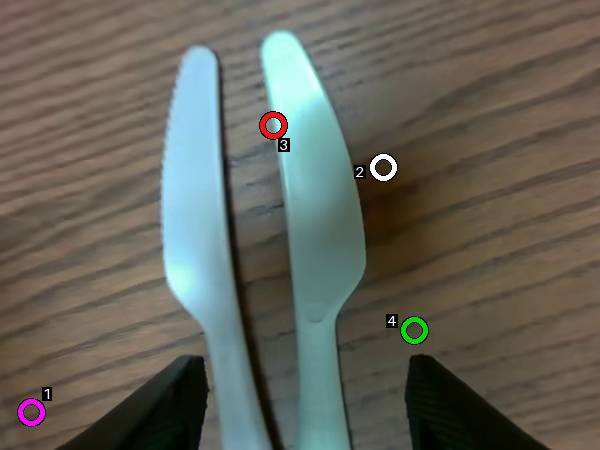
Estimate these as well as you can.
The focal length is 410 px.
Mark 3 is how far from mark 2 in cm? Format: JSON {"result_cm": 3.4}
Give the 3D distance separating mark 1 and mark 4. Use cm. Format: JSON {"result_cm": 13.3}
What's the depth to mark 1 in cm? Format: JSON {"result_cm": 13.9}
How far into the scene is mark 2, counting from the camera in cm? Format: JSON {"result_cm": 11.9}
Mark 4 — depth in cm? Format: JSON {"result_cm": 12.6}
